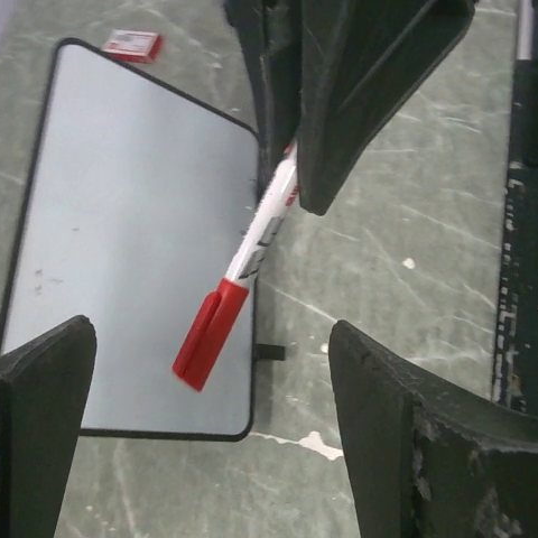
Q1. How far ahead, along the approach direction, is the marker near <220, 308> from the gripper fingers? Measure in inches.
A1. 0.6 in

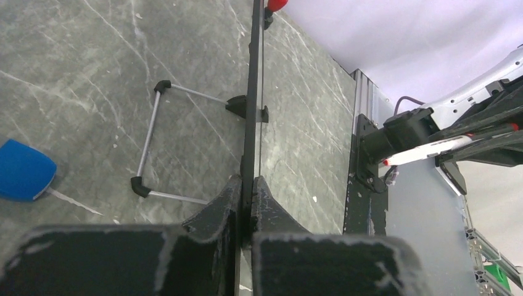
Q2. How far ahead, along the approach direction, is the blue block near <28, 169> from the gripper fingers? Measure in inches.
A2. 1.7 in

